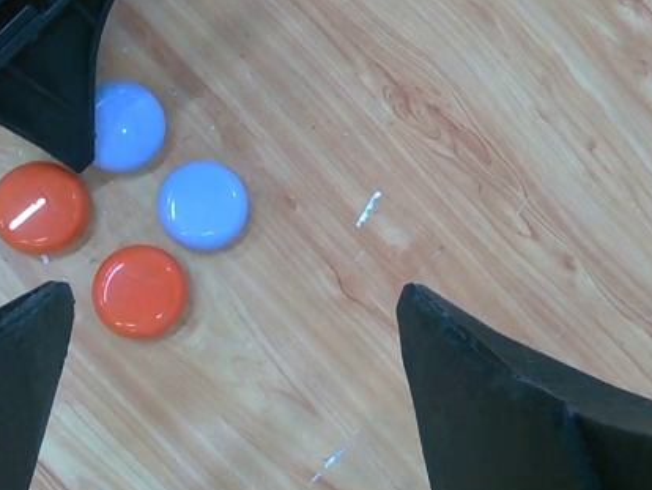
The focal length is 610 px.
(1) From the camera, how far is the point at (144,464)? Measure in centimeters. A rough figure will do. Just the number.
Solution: 31
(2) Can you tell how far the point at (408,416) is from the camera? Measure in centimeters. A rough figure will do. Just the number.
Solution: 36
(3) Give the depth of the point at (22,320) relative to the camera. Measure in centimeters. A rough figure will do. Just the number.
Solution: 12
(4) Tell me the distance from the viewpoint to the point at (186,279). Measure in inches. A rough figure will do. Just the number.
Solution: 13
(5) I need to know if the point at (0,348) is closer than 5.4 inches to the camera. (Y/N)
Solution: Y
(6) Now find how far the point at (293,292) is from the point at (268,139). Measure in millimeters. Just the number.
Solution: 91
